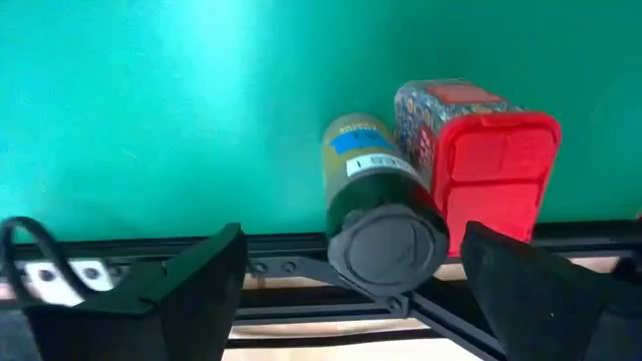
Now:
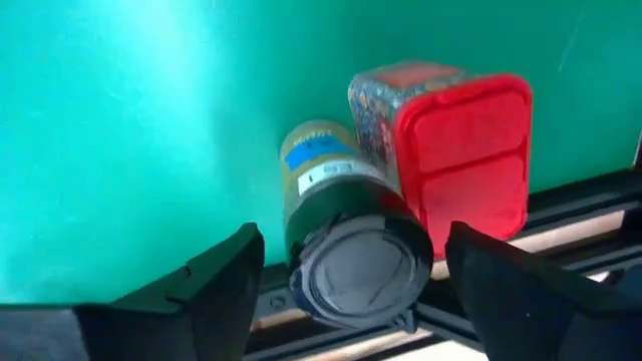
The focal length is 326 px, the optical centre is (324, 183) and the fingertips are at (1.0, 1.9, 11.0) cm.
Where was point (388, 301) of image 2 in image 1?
[402, 278]
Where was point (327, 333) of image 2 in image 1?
[321, 305]
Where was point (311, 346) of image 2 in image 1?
[302, 314]
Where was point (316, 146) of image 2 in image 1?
[363, 138]
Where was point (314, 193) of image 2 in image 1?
[360, 177]
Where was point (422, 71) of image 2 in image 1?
[470, 94]
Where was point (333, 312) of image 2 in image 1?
[356, 276]
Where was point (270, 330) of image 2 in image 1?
[273, 290]
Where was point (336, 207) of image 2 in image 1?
[377, 193]
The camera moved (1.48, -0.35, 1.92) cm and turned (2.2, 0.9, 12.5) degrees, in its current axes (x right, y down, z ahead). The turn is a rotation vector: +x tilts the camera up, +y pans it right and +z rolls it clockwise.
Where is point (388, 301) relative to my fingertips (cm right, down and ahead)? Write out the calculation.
Same point in image 1: (402, 278)
Lens distortion: small
Corrected for the turn = (402, 278) rotated by (-2.2, -0.9, -12.5) degrees = (418, 272)
Disparity in x = 418 - 388 = 30 px
Pixels from centre = 418 - 324 = 94 px
Depth = (focal length · move right - pixels from centre · move ahead) / disparity = (326 · 1.48 - 94 · 1.92) / 30 = (482.48 - 180.48) / 30 = 302 / 30 = 10.1 cm
Right of the camera = (x - centre x) · depth / focal length = (388 - 324) · 10.1 / 326 = 2.0 cm
Down from the camera = (y - centre y) · depth / focal length = (301 - 183) · 10.1 / 326 = 3.7 cm
From the fingertips = (right, down, depth) - fingertips = (2.0, 3.7, 10.1) - (1.0, 1.9, 11.0) = (1.0, 1.8, -0.9) cm
Between the fingers? maybe
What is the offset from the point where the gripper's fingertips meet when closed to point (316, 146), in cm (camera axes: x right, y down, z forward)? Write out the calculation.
Same point in image 1: (363, 138)
Lens distortion: small
Corrected for the turn = (363, 138) rotated by (-2.2, -0.9, -12.5) degrees = (348, 144)
Disparity in x = 348 - 316 = 32 px
Pixels from centre = 348 - 324 = 24 px
Depth = (focal length · move right - pixels from centre · move ahead) / disparity = (326 · 1.48 - 24 · 1.92) / 32 = (482.48 - 46.08) / 32 = 436.4 / 32 = 13.6 cm
Right of the camera = (x - centre x) · depth / focal length = (316 - 324) · 13.6 / 326 = -0.3 cm
Down from the camera = (y - centre y) · depth / focal length = (146 - 183) · 13.6 / 326 = -1.5 cm
From the fingertips = (right, down, depth) - fingertips = (-0.3, -1.5, 13.6) - (1.0, 1.9, 11.0) = (-1.3, -3.4, 2.6) cm
Between the fingers? no
